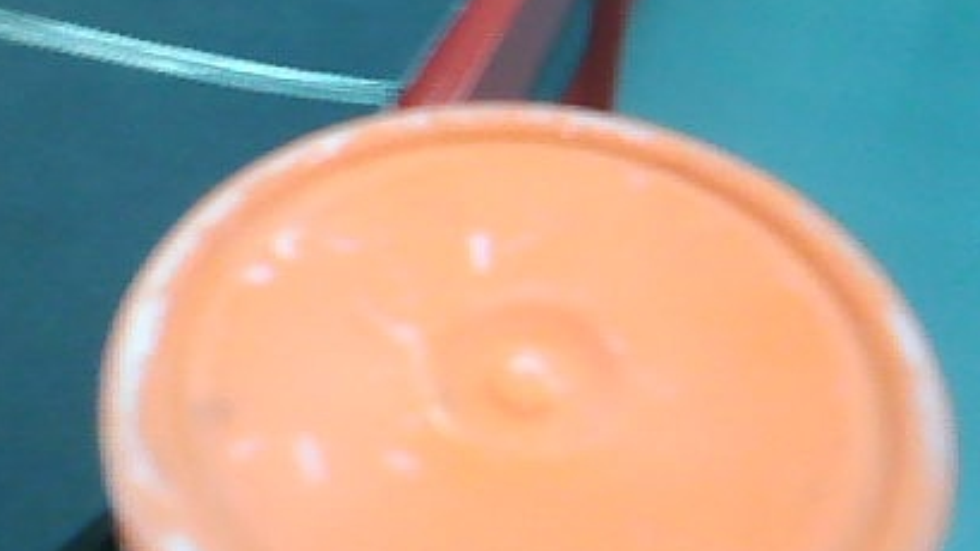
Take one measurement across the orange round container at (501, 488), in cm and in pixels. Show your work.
Real size: about 5.2 cm
Endpoints: (111, 488), (950, 488)
Size in pixels = 950 - 111 = 839 px
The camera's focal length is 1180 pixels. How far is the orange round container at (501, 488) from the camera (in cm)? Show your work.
Distance from the camera = focal length * real size / size in pixels = 1180 * 5.2 / 839 = 7.3 cm
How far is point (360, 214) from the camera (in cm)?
9.0
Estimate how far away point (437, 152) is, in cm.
9.5
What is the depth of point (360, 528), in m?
0.07
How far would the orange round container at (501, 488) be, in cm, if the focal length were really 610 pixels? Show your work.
Distance from the camera = focal length * real size / size in pixels = 610 * 5.2 / 839 = 3.8 cm
